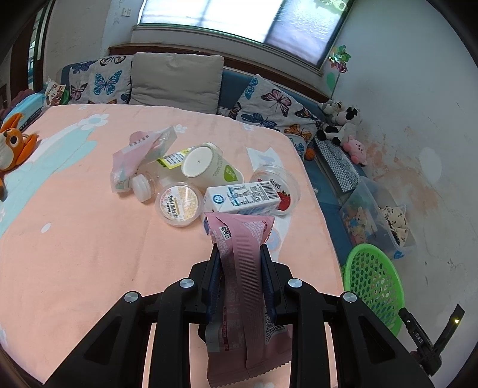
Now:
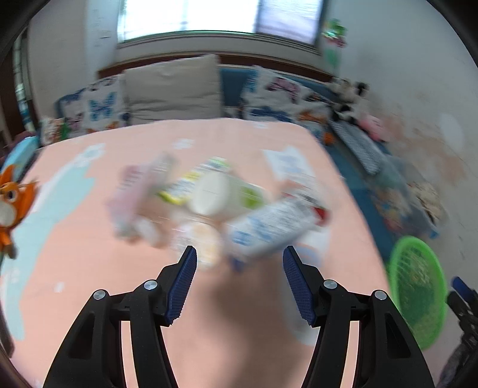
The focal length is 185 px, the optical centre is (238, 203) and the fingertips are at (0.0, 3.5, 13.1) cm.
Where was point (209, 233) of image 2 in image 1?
[191, 196]
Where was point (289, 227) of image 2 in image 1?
[256, 199]
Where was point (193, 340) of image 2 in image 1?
[161, 282]
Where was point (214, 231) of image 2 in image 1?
[196, 195]
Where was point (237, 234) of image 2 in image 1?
[213, 195]
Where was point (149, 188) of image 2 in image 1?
[151, 151]
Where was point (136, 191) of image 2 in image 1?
[141, 149]
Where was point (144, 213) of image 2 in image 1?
[142, 172]
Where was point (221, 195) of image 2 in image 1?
[208, 164]
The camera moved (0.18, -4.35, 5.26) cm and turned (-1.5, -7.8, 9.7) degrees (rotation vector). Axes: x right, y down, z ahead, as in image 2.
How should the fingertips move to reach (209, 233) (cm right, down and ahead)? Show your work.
Same point in image 1: (191, 196)
Lens distortion: small
Corrected for the turn = (191, 196) rotated by (1.5, 7.8, -9.7) degrees = (216, 197)
Parallax in y = 197 − 233 = -36 px
Pixels from centre = 197 − 203 = -6 px
Depth = (focal length × move down − pixels from centre × move ahead) ÷ parallax = (185 × (-4.35) − (-6) × 5.26) ÷ (-36) = (-804.75 − (-31.56)) ÷ (-36) = -773.19 ÷ (-36) = 21.5 cm
Right of the camera = (x − centre x) × depth ÷ focal length = (209 − 238) × 21.5 ÷ 185 = -3.4 cm
Down from the camera = (y − centre y) × depth ÷ focal length = (233 − 203) × 21.5 ÷ 185 = 3.5 cm
From the fingertips = (right, down, depth) − fingertips = (-3.4, 3.5, 21.5) − (0.0, 3.5, 13.1) = (-3.4, 0.0, 8.4) cm
Would closing now pinch that exact spot? no
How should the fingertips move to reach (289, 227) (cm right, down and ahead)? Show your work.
Same point in image 1: (256, 199)
Lens distortion: small
Corrected for the turn = (256, 199) rotated by (1.5, 7.8, -9.7) degrees = (280, 189)
Parallax in y = 189 − 227 = -38 px
Pixels from centre = 189 − 203 = -14 px
Depth = (focal length × move down − pixels from centre × move ahead) ÷ parallax = (185 × (-4.35) − (-14) × 5.26) ÷ (-38) = (-804.75 − (-73.64)) ÷ (-38) = -731.11 ÷ (-38) = 19.2 cm
Right of the camera ≈ 5.4 cm
Down from the camera ≈ 2.6 cm
From the fingertips = (right, down, depth) − fingertips = (5.4, 2.6, 19.2) − (0.0, 3.5, 13.1) = (5.4, -0.9, 6.1) cm
Would closing now pinch that exact spot? no
